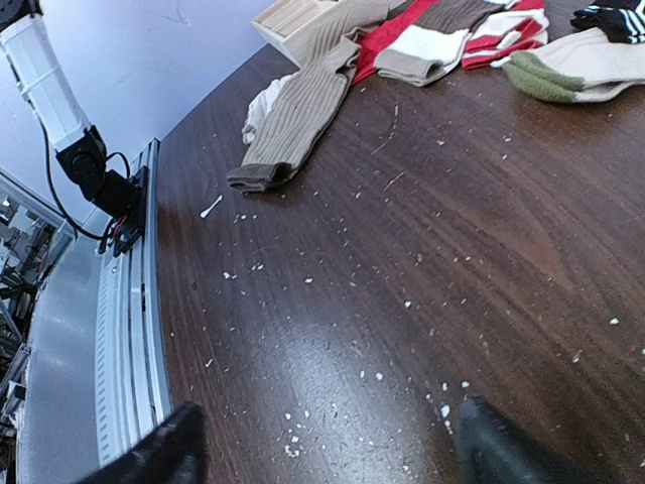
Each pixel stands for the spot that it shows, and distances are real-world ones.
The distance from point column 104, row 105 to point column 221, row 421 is 69.3cm.
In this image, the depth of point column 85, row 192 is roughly 39.8cm.
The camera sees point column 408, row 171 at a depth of 22.6cm.
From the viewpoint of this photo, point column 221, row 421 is 8.0cm away.
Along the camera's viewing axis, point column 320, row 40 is 35.6cm out.
